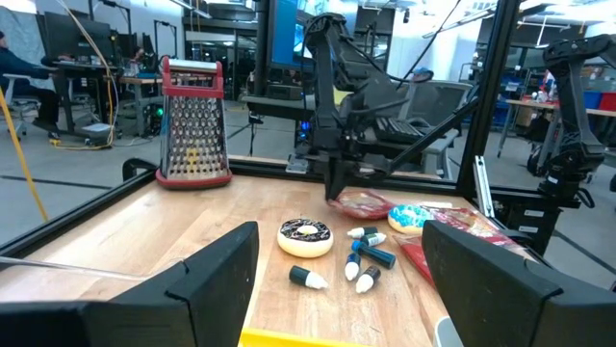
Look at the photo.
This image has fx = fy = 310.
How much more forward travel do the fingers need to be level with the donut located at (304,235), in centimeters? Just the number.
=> 29.8
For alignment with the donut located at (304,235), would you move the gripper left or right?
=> left
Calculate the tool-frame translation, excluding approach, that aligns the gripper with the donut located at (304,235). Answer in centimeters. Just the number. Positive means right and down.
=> [-2.0, 17.8]
